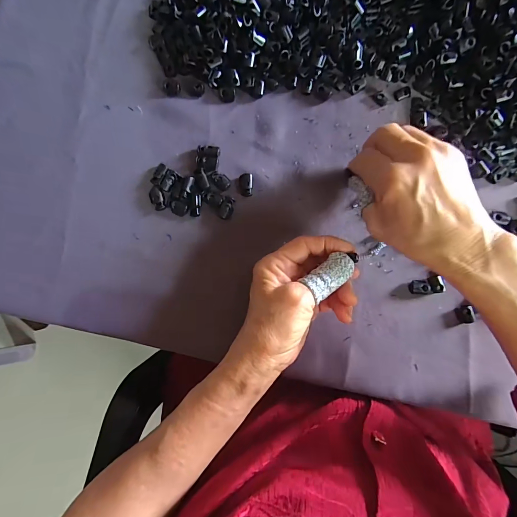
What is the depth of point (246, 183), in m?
0.295
